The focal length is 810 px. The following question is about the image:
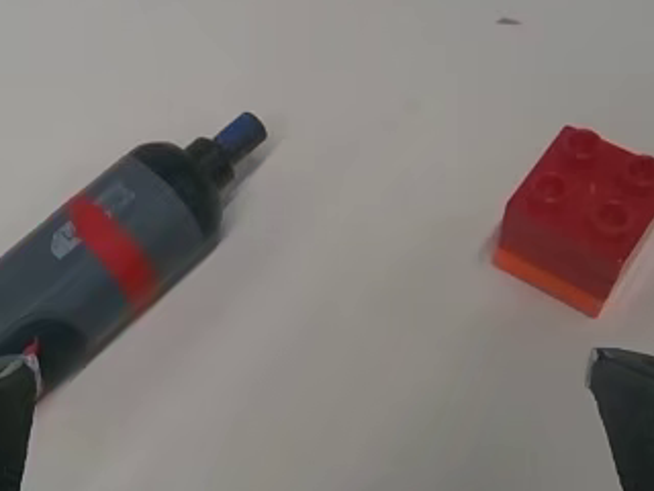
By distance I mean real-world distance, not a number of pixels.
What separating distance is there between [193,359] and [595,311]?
10.3cm

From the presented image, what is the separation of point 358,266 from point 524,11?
10.7 cm

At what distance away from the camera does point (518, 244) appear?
0.208 m

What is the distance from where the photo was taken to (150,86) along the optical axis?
0.262 metres

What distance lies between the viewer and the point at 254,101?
0.841 feet

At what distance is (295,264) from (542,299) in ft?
0.216

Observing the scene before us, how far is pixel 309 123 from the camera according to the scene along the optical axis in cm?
25.0

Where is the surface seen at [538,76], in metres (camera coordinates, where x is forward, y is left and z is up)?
(0.254, -0.063, 0.050)

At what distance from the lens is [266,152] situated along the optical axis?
9.68 inches

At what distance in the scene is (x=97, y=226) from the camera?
19.6 cm

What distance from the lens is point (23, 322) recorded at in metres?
0.186

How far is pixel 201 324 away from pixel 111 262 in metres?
0.033

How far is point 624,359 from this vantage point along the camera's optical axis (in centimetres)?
10.1

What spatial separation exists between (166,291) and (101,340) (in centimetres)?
2.4

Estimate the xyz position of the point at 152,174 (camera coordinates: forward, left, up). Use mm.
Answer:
(205, 45, 18)

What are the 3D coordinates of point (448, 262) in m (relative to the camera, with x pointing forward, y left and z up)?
(0.222, -0.032, -0.005)

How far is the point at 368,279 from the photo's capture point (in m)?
0.221

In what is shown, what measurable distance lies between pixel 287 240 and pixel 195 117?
2.18 inches
